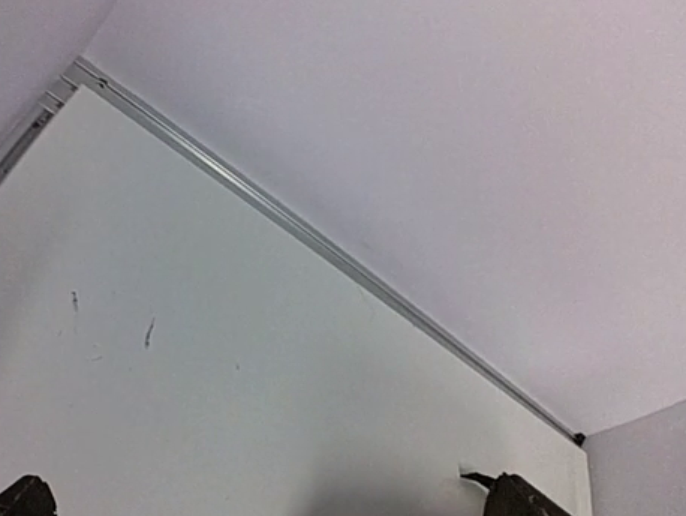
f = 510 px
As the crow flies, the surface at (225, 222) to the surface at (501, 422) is 51.0 cm.
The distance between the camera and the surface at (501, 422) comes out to 71.9 cm.
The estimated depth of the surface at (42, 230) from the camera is 32.8 cm.
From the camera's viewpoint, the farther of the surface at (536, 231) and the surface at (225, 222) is the surface at (536, 231).
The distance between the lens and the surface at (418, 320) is 68.8 cm.
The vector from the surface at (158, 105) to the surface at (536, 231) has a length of 45.1 cm.
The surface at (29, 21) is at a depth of 21.3 cm.
